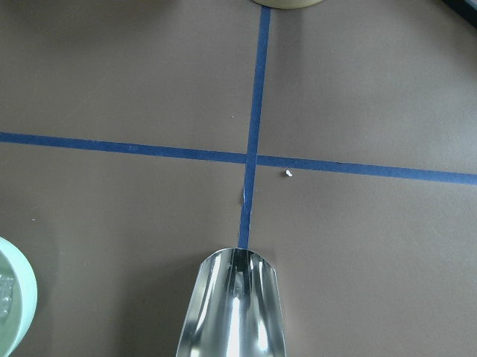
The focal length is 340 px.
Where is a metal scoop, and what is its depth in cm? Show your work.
Position in the image: (234, 312)
Edge pixels: (190, 302), (279, 302)
Apparent span = 279 − 190 = 89 px
True span ≈ 8.4 cm
Depth = focal length × true span ÷ apparent span = 340 × 8.4 ÷ 89 = 32.1 cm
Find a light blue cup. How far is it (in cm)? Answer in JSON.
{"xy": [25, 293], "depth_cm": 32.4}
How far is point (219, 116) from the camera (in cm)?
35.2
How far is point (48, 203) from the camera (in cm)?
35.1
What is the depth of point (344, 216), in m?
0.344
